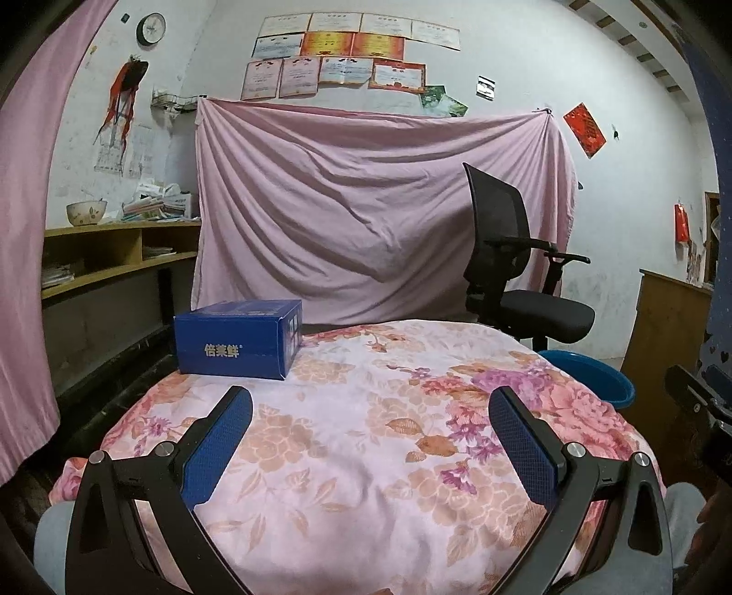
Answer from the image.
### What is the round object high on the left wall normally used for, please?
Telling the time

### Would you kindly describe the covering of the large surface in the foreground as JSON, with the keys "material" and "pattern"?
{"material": "fabric", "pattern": "floral"}

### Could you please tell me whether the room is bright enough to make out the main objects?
Yes, the room is lit well enough for the main objects to be seen clearly.

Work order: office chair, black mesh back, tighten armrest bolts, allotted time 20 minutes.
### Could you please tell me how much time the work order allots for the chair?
The work order allots 20 minutes for the chair.

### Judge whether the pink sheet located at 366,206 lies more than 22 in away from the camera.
yes

